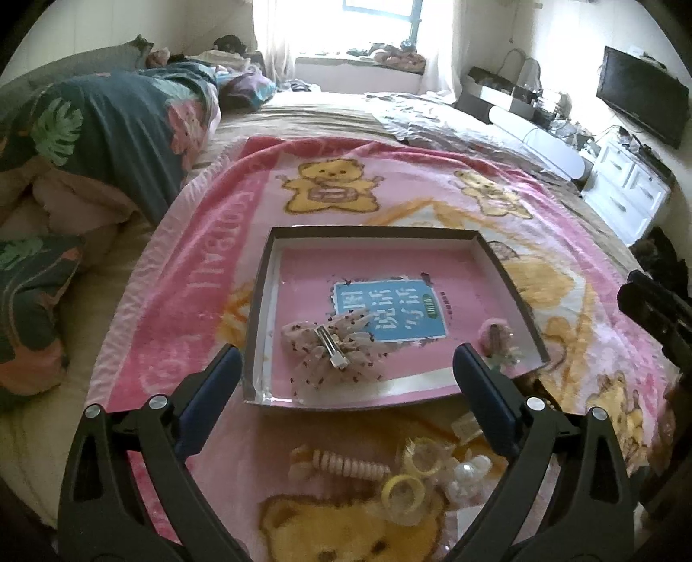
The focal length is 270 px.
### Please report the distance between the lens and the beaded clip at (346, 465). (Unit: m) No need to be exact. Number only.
0.17

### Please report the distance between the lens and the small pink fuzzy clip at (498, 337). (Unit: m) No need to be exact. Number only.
0.25

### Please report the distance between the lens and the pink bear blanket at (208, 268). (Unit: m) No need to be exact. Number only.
0.32

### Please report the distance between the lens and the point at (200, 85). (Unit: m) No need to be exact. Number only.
0.38

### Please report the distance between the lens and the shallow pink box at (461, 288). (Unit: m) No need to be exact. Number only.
0.32

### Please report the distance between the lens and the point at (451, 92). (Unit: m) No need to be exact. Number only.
2.03

